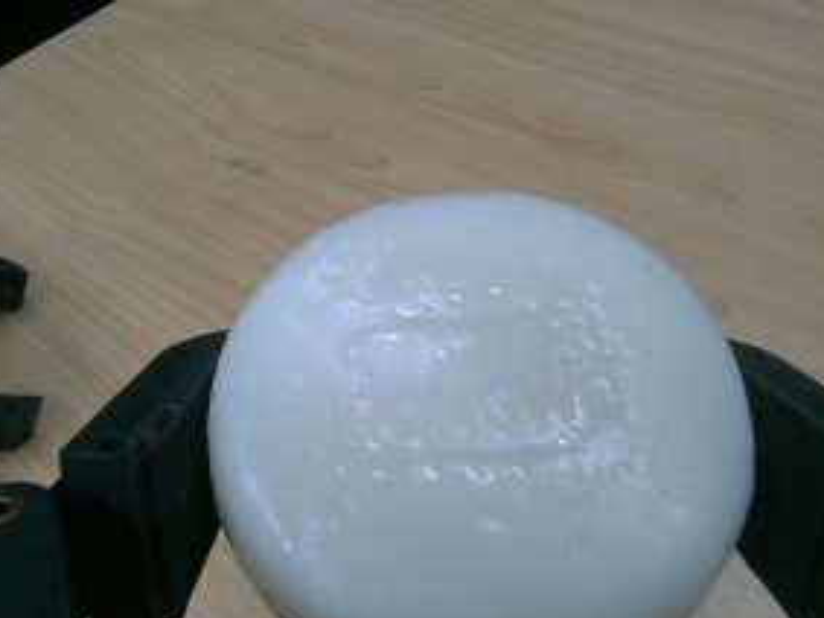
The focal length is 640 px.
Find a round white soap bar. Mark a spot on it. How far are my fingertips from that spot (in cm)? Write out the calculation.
Where the fingertips would meet: at (456, 386), depth ≈ 11.2 cm
Round white soap bar: at (481, 447), depth ≈ 6.8 cm
Ahead = object depth - fingertip depth = 6.8 - 11.2 = -4.4 cm
Right of the fingertips ≈ -0.1 cm
Down from the fingertips ≈ 0.4 cm
Distance = sqrt(ahead^2 + right^2 + down^2) = sqrt((-4.4)^2 + (-0.1)^2 + 0.4^2) = 4.4 cm
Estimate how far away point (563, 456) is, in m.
0.07
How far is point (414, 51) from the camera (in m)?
0.36
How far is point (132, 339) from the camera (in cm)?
26.5
